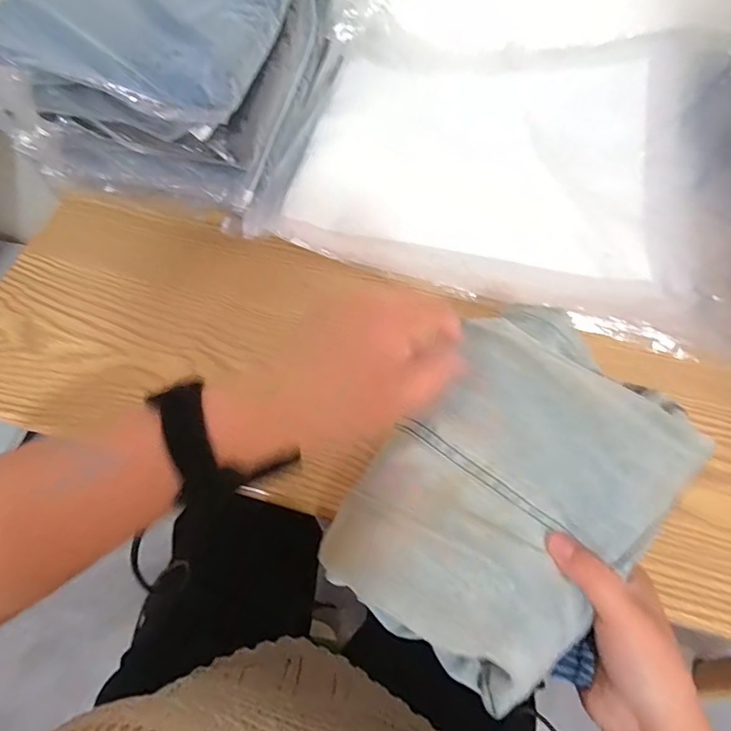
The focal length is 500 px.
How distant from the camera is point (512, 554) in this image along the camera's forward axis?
31.1 cm

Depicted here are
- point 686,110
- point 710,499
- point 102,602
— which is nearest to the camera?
point 710,499

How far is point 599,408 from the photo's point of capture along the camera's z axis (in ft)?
1.009

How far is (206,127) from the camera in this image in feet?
1.314

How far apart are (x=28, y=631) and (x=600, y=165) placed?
1.282 meters

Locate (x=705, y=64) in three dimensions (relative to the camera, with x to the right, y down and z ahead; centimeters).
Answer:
(37.5, -33.6, 54.8)

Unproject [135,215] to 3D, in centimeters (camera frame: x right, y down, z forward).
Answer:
(-24.9, -16.3, 51.6)

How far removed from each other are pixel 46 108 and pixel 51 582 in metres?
0.399

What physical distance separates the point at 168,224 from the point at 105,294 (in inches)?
3.93

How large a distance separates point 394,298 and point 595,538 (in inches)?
10.32

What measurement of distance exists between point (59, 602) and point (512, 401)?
44.49 inches

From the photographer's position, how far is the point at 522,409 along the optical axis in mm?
319

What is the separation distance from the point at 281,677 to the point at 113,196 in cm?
49.6

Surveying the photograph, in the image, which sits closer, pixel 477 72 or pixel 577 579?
pixel 577 579

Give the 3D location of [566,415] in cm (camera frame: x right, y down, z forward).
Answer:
(12.2, 2.9, 31.2)

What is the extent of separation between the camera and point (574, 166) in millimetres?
559

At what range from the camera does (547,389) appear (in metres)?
0.317

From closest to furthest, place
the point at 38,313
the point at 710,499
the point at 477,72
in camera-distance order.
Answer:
1. the point at 710,499
2. the point at 38,313
3. the point at 477,72

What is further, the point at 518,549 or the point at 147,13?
the point at 147,13

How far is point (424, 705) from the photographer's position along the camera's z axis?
0.598 meters

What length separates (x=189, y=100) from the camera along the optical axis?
39.3 cm

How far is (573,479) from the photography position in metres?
0.309

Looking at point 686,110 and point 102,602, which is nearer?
point 686,110
